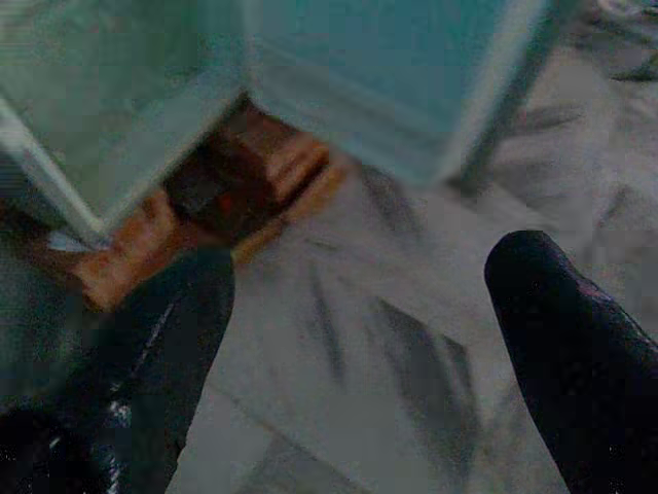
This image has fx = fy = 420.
> Report the depth value at the surface at <266, 352>. Report lengths in mm. A rough figure will do. Say it as you would aloud.
seven hundred ninety-two millimetres
> Roughly how far is the surface at <587, 162> from the surface at <548, 384> in the actual scene? Report lengths in mm. A rough figure will do. Say it as you would aloud.
one thousand two hundred fifty-eight millimetres
> What depth does the camera see the surface at <548, 384> at? Report lengths in mm. A rough figure will do. Say it as you would aloud.
seventy-five millimetres
> The surface at <282, 148> is how far from the camera? Report lengths in mm. A rough figure will do. Say it as you would aloud.
seven hundred ninety-four millimetres
> Of the two, the surface at <93, 256> and the surface at <587, 162>, which is closest to the camera?
the surface at <93, 256>
> How far away from the viewer does the surface at <371, 274> sit? Report lengths in mm. A rough figure will do. Say it as you would aloud.
eight hundred ninety-one millimetres
> distance the surface at <371, 274> and the surface at <93, 256>
Report lengths in mm. A rough figure will do. Say it as you would aloud.
five hundred twenty-three millimetres
